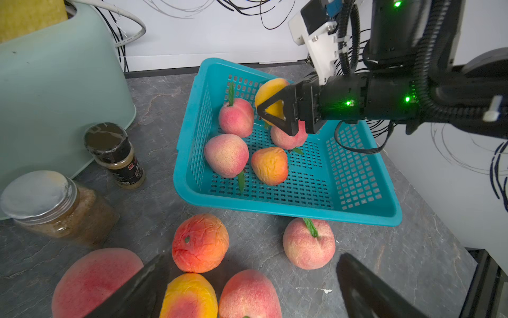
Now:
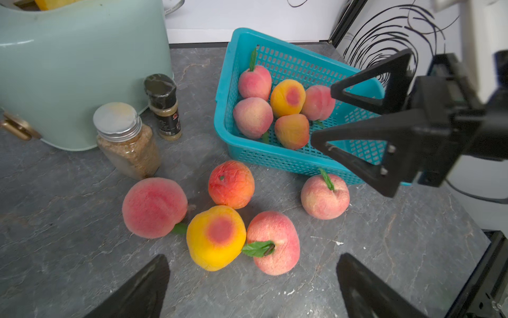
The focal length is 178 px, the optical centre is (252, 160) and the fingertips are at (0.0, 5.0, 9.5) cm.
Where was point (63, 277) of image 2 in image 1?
out of view
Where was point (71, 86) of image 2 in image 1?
out of view
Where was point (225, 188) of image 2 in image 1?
[190, 254]
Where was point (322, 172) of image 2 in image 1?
[304, 219]
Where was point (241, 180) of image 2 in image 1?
[210, 242]
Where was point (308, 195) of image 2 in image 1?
[290, 244]
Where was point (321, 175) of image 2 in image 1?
[303, 221]
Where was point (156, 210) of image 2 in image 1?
[96, 303]
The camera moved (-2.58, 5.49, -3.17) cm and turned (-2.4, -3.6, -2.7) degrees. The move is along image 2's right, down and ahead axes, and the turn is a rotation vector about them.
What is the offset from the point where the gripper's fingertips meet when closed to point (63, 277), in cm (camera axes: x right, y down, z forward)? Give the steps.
In image 1: out of view, so can't triangulate
Depth ≈ 21.3 cm
Right of the camera ≈ -22.8 cm
Down from the camera ≈ 13.1 cm
Offset = (right, down, depth) - fingertips = (-22.8, 13.1, 21.3) - (0.0, 5.0, 9.5) = (-22.8, 8.1, 11.8) cm
If I closed now, would that point be between the fingertips? no
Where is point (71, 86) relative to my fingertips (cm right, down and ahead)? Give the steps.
In image 1: out of view, so can't triangulate
Depth ≈ 20.0 cm
Right of the camera ≈ -20.4 cm
Down from the camera ≈ -7.9 cm
Offset = (right, down, depth) - fingertips = (-20.4, -7.9, 20.0) - (0.0, 5.0, 9.5) = (-20.4, -12.9, 10.5) cm
If I closed now, would that point be between the fingertips? no
